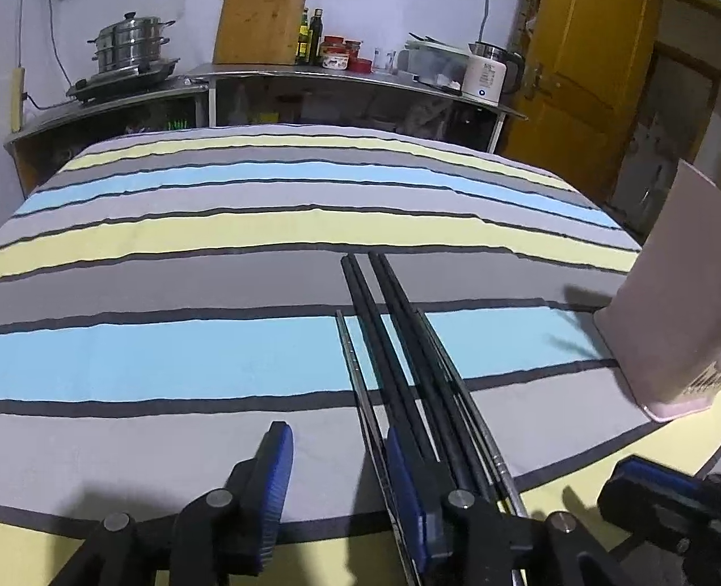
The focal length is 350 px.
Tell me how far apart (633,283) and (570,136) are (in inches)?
63.68

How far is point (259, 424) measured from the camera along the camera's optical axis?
12.3 centimetres

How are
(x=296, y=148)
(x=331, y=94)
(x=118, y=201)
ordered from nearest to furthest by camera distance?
1. (x=118, y=201)
2. (x=296, y=148)
3. (x=331, y=94)

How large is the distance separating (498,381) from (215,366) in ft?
0.436

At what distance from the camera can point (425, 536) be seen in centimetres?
6.2

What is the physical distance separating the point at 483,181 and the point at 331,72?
3.055 feet

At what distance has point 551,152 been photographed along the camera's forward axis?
139.1 centimetres

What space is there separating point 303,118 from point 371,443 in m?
1.433

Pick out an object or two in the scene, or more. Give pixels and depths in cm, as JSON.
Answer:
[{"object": "striped cloth-covered bench", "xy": [146, 355], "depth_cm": 13.4}]

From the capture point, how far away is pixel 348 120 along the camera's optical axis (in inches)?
54.18

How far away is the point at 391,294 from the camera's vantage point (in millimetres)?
191

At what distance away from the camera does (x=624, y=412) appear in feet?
0.512

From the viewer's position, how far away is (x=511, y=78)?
3.436 feet

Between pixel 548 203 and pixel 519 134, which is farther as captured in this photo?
pixel 519 134

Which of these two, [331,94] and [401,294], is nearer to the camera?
[401,294]

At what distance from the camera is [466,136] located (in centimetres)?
143.4

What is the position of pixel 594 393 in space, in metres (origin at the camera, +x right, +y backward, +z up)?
(0.137, -0.163, -0.052)

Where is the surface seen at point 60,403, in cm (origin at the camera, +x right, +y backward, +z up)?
(-13.2, -10.5, -4.3)
